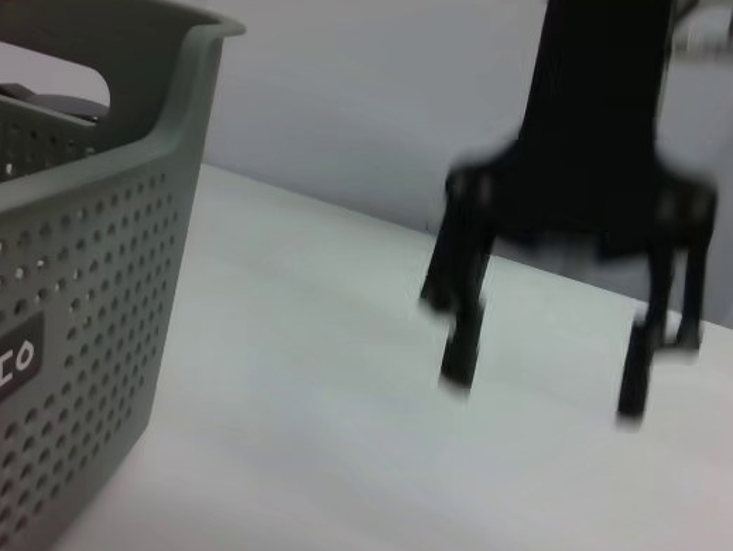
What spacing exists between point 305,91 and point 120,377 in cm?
56.8

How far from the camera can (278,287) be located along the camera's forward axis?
61.8 centimetres

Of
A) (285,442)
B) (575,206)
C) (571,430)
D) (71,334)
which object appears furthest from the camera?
(571,430)

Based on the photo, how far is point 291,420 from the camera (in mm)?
450

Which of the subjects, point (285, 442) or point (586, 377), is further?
point (586, 377)

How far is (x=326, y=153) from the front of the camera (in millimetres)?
863

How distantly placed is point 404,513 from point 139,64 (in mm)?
235

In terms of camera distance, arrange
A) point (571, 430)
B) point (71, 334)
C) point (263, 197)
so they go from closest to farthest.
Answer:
point (71, 334) → point (571, 430) → point (263, 197)

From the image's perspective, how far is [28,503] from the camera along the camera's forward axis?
0.278 meters

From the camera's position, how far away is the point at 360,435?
453 millimetres

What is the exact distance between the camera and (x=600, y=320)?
2.342ft

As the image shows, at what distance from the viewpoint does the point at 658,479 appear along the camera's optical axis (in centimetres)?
48.7

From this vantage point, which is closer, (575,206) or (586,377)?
(575,206)

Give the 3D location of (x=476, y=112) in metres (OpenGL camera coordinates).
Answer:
(0.104, 0.154, -0.826)

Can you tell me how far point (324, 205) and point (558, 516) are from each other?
0.479 metres

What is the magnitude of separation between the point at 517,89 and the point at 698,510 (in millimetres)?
459

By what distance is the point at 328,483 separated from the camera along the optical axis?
0.404m

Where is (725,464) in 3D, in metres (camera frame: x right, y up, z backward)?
(0.213, -0.113, -0.523)

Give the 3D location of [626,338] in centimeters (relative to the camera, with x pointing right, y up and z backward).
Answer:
(20.3, -5.0, -68.7)

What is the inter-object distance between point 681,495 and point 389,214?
457mm

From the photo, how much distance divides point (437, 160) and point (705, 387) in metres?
0.337

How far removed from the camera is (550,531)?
413 mm

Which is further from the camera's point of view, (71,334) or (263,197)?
(263,197)
